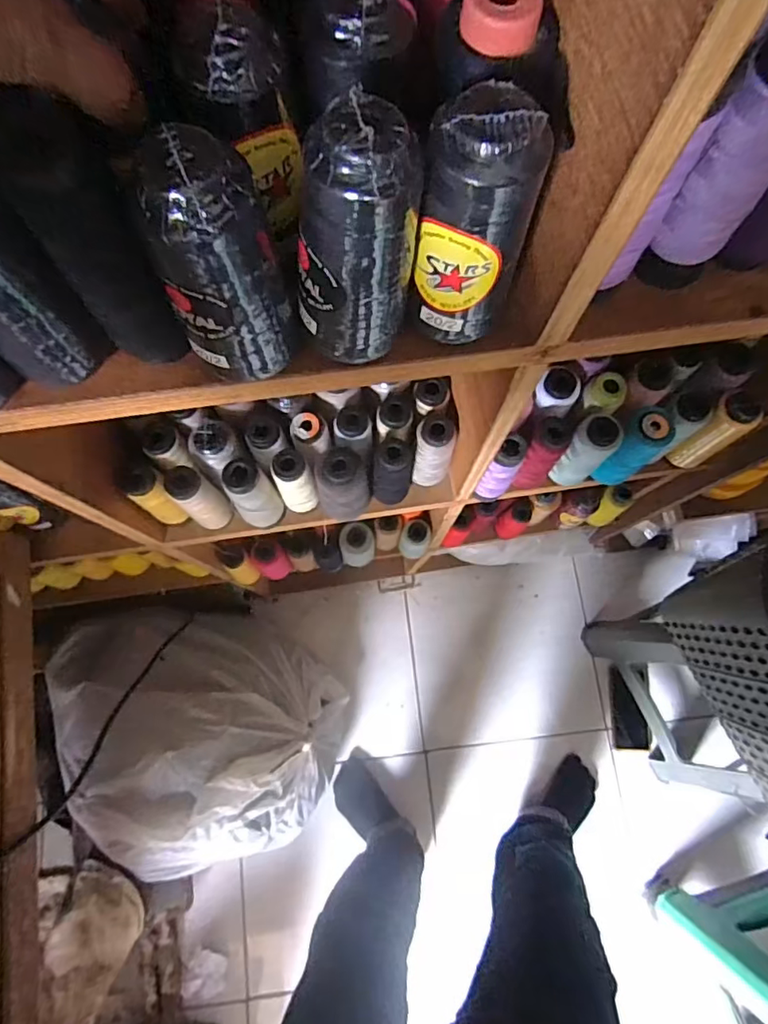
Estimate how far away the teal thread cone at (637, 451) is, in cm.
55.7
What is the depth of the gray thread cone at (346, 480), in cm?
54.4
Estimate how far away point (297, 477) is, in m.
0.528
